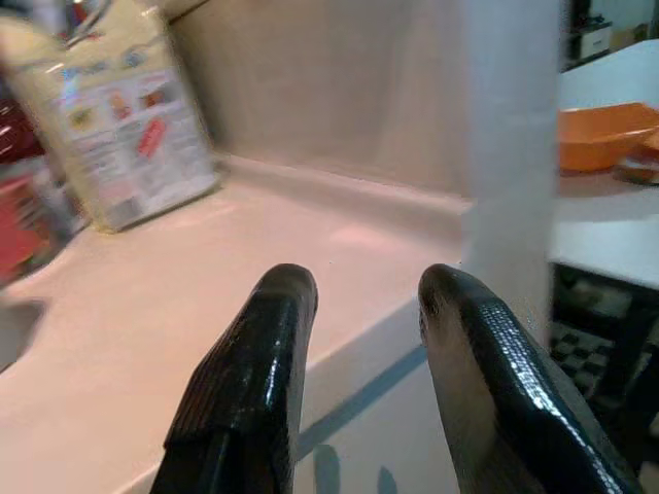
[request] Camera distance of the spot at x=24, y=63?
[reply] About 0.378 m from the camera.
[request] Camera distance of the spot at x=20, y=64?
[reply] About 0.377 m from the camera.
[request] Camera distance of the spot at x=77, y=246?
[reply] About 0.439 m from the camera.
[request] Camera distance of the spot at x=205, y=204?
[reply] About 0.469 m from the camera.
